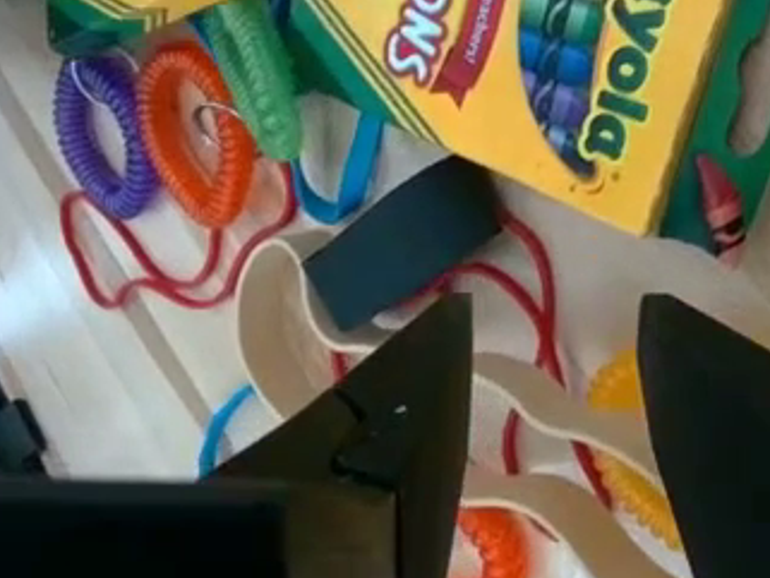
If the gripper and the orange coil at (197,135) were listed in the camera's left-to-right order, would the orange coil at (197,135) come first?
yes
Would nudging the orange coil at (197,135) a little to the right in the camera's view make the gap between the orange coil at (197,135) and the gripper larger or smaller?
smaller
